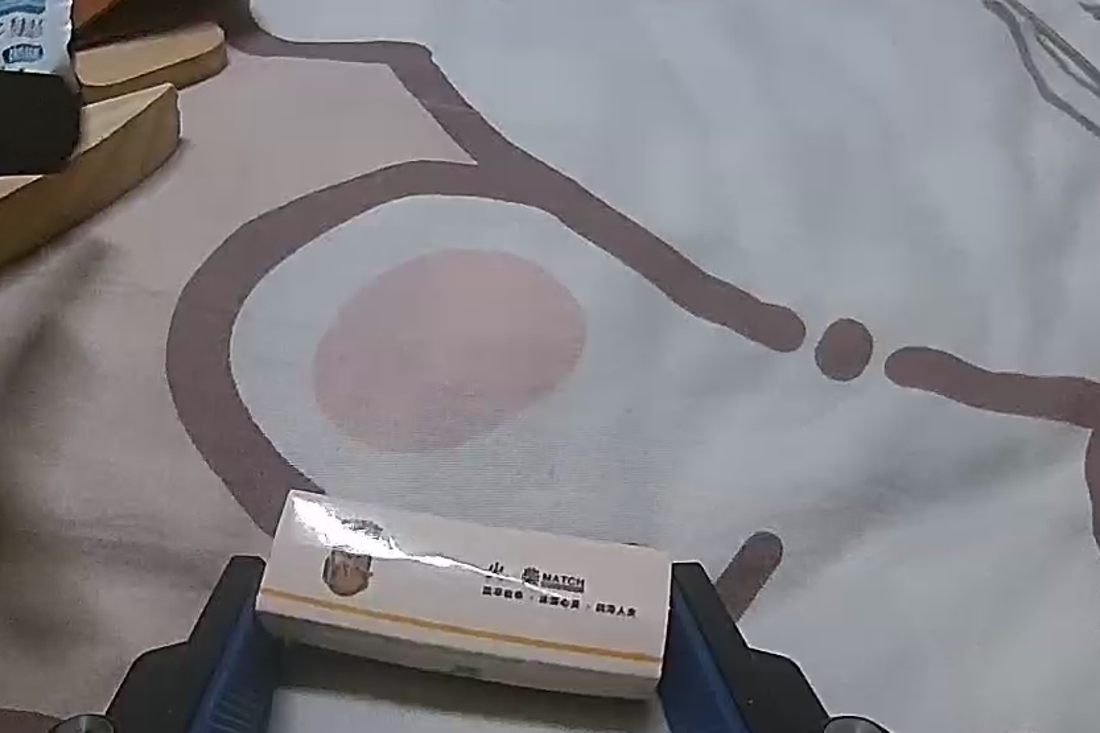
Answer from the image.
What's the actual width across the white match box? Around 2.0 centimetres.
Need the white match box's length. Around 5.2 centimetres.
